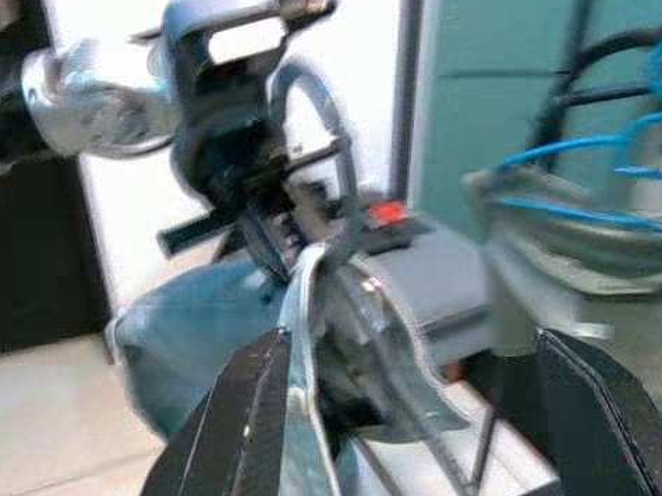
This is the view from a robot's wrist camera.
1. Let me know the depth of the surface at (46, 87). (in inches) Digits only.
13.1
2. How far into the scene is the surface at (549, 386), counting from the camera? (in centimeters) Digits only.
10.0
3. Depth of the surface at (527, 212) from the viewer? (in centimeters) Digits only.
55.8
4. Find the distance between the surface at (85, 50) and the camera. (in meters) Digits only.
0.326
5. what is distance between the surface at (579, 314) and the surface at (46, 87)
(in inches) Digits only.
19.8
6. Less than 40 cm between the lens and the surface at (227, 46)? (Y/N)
Y.
